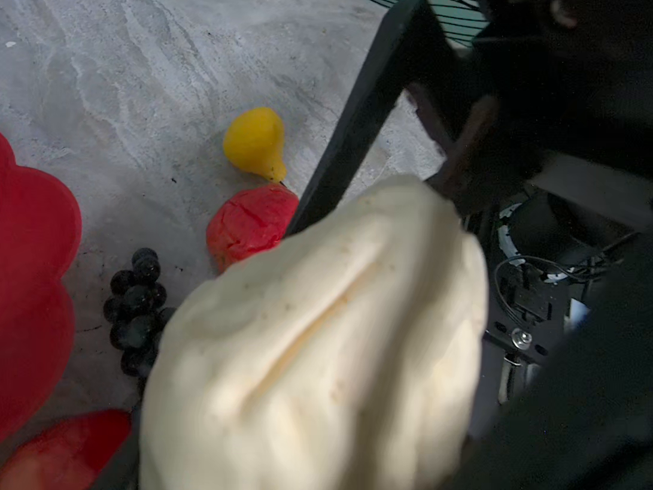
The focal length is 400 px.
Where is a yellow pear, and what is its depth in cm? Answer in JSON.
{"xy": [256, 142], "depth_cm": 32.5}
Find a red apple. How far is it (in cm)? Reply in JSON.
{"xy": [250, 226], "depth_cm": 26.4}
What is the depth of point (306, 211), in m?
0.116
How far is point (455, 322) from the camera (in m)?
0.065
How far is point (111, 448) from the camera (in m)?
0.221
